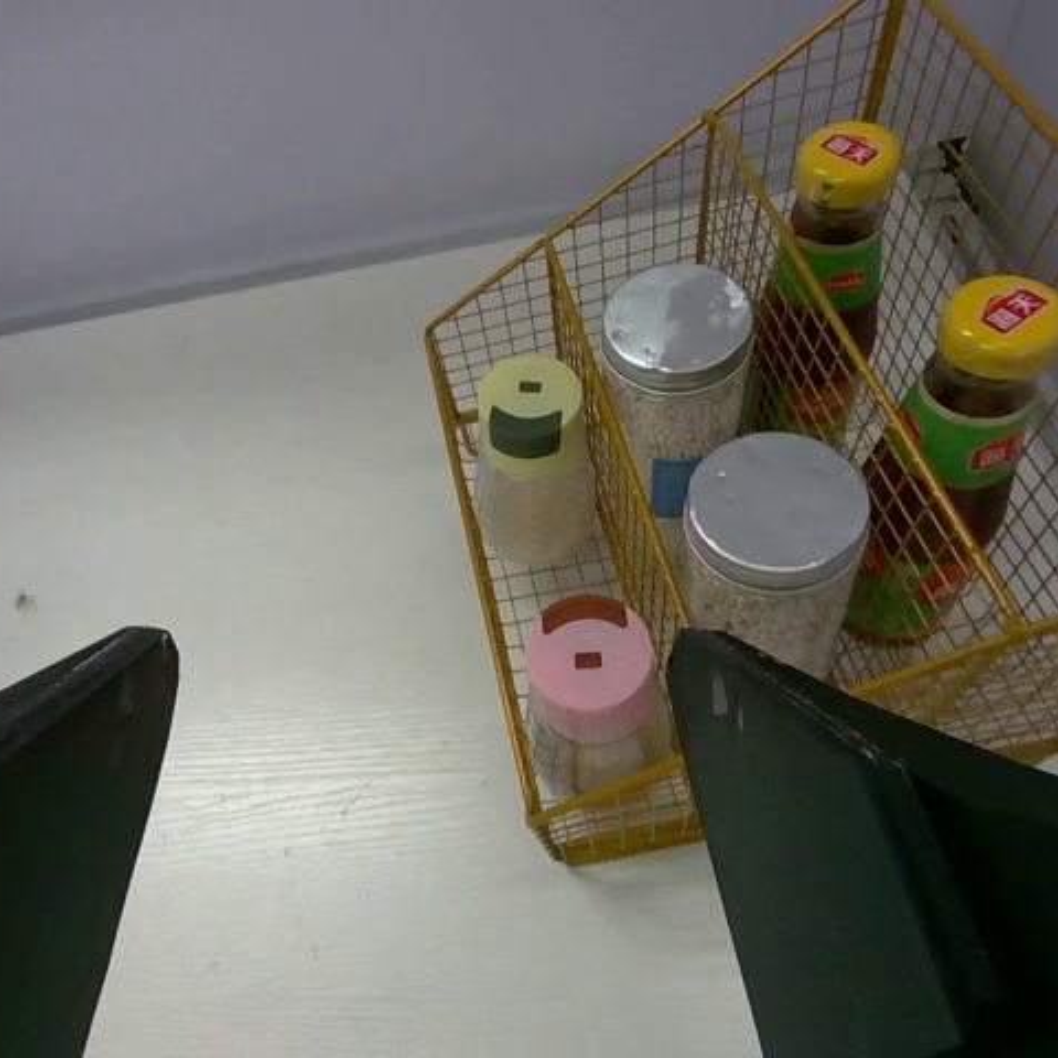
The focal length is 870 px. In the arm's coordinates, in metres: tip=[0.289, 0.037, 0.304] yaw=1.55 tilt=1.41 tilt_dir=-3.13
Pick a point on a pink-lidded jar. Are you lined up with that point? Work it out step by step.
Pink-lidded jar: at (598, 726)
Going straight down, the gripper lands at: (572, 905)
Offset right in the image ~ 0.024 m
Offset up in the image ~ 0.041 m
Image right, in the arm's axes = (cos(yaw), sin(yaw)) = (cos(1.55), sin(1.55)) = (0.021, 1.000)
Image up, in the arm's axes = (-sin(yaw), cos(yaw)) = (-1.000, 0.021)
Move = offset right * image right + offset up * image up = 0.024 * (0.021, 1.000) + 0.041 * (-1.000, 0.021) = (-0.040, 0.025) m
Target = tip + move = (0.289, 0.037) + (-0.040, 0.025) = (0.249, 0.062) m
Distance to move = sqrt((-0.040)**2 + 0.025**2) = 0.047 m
Lined up (within 0.02 m)? 0.047 >= 0.02, so no
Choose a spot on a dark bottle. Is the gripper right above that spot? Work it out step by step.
Dark bottle: at (1006, 325)
Going straight down, the gripper lands at: (572, 905)
Offset right in the image ~ 0.156 m
Offset up in the image ~ 0.120 m
Image right, in the arm's axes = (cos(yaw), sin(yaw)) = (cos(1.55), sin(1.55)) = (0.021, 1.000)
Image up, in the arm's axes = (-sin(yaw), cos(yaw)) = (-1.000, 0.021)
Move = offset right * image right + offset up * image up = 0.156 * (0.021, 1.000) + 0.120 * (-1.000, 0.021) = (-0.117, 0.159) m
Target = tip + move = (0.289, 0.037) + (-0.117, 0.159) = (0.172, 0.196) m
Distance to move = sqrt((-0.117)**2 + 0.159**2) = 0.197 m
Lined up (within 0.02 m)? 0.197 >= 0.02, so no
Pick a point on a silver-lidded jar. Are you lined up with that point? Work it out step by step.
Silver-lidded jar: at (774, 508)
Going straight down, the gripper lands at: (572, 905)
Offset right in the image ~ 0.089 m
Offset up in the image ~ 0.092 m
Image right, in the arm's axes = (cos(yaw), sin(yaw)) = (cos(1.55), sin(1.55)) = (0.021, 1.000)
Image up, in the arm's axes = (-sin(yaw), cos(yaw)) = (-1.000, 0.021)
Move = offset right * image right + offset up * image up = 0.089 * (0.021, 1.000) + 0.092 * (-1.000, 0.021) = (-0.090, 0.091) m
Target = tip + move = (0.289, 0.037) + (-0.090, 0.091) = (0.199, 0.128) m
Distance to move = sqrt((-0.090)**2 + 0.091**2) = 0.128 m
Lined up (within 0.02 m)? 0.128 >= 0.02, so no
